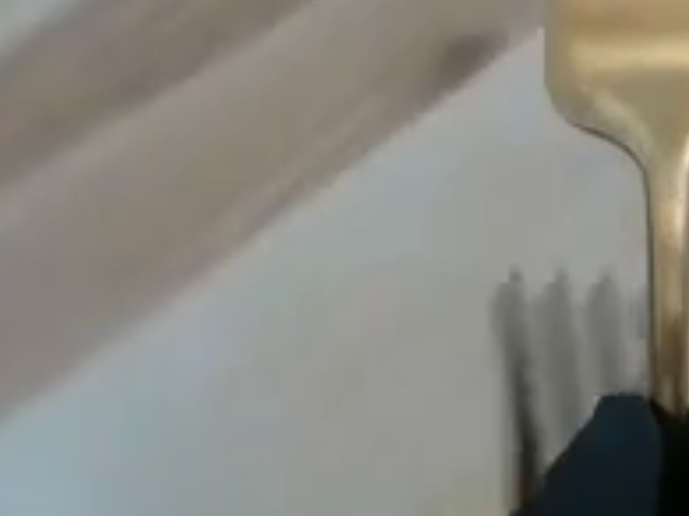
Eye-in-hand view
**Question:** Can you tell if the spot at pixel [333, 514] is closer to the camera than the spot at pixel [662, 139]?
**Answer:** no

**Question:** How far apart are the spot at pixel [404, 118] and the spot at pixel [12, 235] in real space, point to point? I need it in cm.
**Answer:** about 9.8 cm

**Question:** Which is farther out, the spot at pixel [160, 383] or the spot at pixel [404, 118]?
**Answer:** the spot at pixel [404, 118]

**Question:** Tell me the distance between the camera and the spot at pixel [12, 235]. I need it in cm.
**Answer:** about 27.3 cm

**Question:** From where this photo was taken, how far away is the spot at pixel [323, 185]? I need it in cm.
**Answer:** about 29.0 cm

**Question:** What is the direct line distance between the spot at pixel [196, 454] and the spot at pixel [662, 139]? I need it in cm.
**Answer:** about 16.6 cm

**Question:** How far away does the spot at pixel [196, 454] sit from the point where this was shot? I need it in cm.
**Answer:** about 25.6 cm

